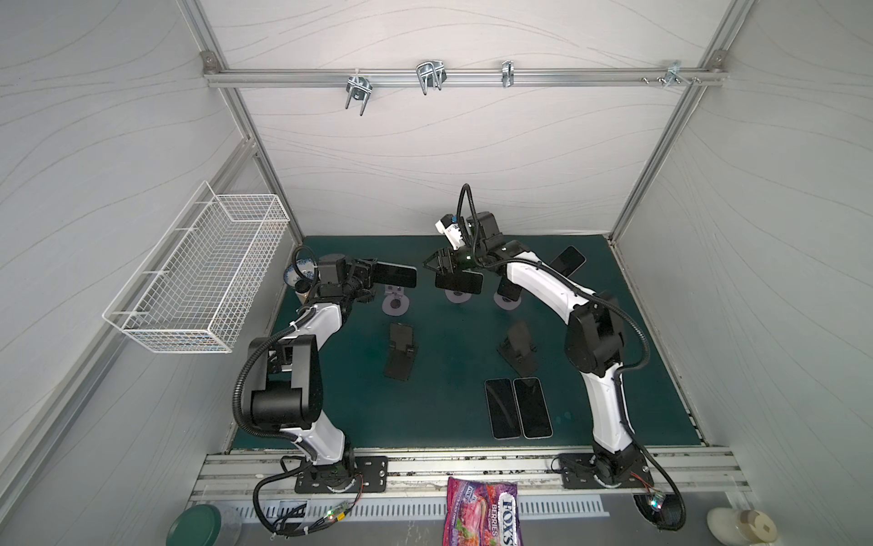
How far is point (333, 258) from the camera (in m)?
0.746
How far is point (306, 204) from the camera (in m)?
1.154
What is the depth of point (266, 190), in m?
1.066
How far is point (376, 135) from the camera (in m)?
0.960
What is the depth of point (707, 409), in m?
0.856
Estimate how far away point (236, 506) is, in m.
0.716
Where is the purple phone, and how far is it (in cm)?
(497, 394), 120.8 cm
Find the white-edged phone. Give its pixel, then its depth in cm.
(535, 422), 82.5 cm
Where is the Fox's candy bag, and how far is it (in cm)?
(486, 513), 69.0 cm
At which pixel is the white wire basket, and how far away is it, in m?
(196, 288), 0.699 m
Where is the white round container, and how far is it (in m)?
(735, 526), 0.636 m
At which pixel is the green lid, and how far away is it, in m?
(198, 525), 0.614 m
